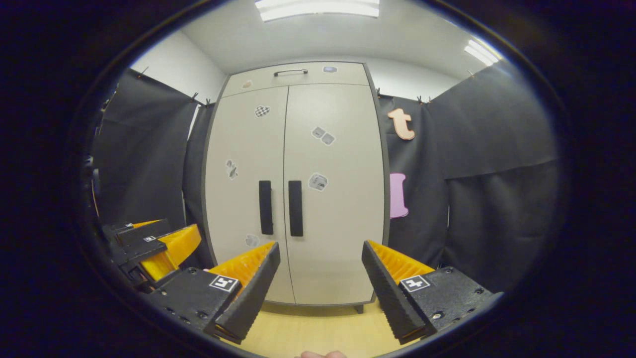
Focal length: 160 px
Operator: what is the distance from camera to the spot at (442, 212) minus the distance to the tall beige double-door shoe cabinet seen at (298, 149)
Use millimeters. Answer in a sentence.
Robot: The extra depth of the spot at (442, 212) over the tall beige double-door shoe cabinet seen at (298, 149) is 491 millimeters.
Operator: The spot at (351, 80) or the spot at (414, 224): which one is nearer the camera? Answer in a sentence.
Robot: Out of the spot at (351, 80) and the spot at (414, 224), closest to the camera is the spot at (351, 80).
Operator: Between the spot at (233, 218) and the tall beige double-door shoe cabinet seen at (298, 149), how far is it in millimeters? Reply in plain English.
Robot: Straight-line distance, the tall beige double-door shoe cabinet seen at (298, 149) to the spot at (233, 218): 280 millimeters.
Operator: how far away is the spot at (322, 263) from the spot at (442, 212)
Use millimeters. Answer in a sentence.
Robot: The estimated distance from the spot at (322, 263) to the spot at (442, 212) is 1028 millimeters.
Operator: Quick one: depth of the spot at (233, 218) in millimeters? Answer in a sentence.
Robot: Along the camera's viewing axis, the spot at (233, 218) is 390 millimeters out.
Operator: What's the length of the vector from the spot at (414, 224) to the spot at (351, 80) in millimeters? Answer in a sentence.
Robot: The Euclidean distance from the spot at (414, 224) to the spot at (351, 80) measures 1009 millimeters.
